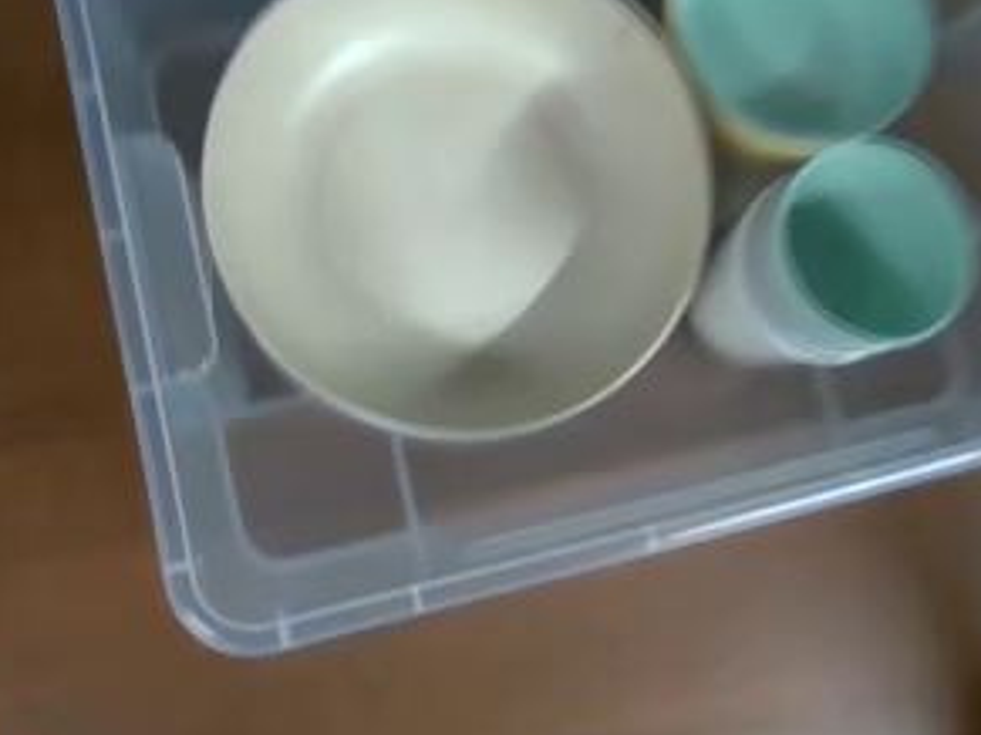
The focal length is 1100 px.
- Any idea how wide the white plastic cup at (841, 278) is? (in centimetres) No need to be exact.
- I'd estimate 8 centimetres.
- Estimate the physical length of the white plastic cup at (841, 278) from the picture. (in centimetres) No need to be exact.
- My estimate is 11 centimetres.
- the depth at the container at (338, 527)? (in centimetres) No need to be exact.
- It's 47 centimetres away.
